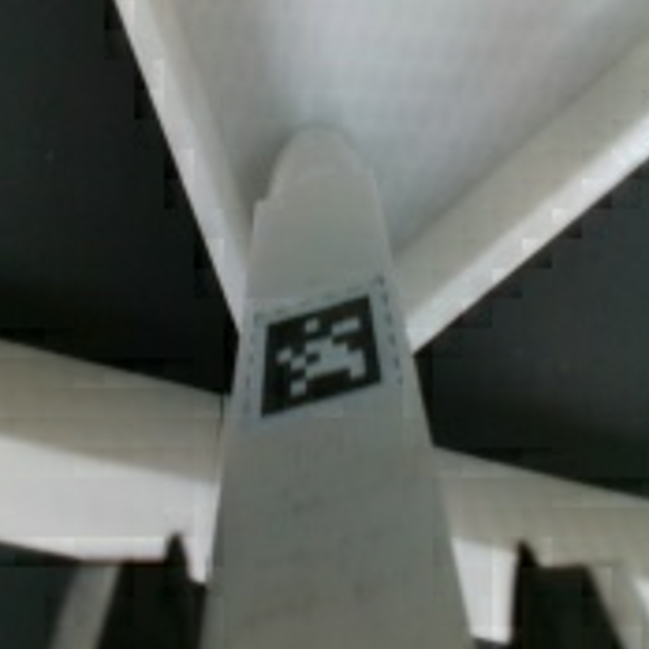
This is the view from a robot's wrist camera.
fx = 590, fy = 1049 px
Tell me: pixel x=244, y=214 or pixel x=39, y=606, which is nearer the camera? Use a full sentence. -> Comparing pixel x=244, y=214 and pixel x=39, y=606, the smaller distance from the camera belongs to pixel x=244, y=214.
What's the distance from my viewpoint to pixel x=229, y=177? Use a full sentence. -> Pixel x=229, y=177 sits 175 mm from the camera.
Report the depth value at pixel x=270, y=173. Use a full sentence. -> The camera sees pixel x=270, y=173 at a depth of 180 mm.
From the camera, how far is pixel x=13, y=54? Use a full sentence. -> The distance between the lens and pixel x=13, y=54 is 169 mm.
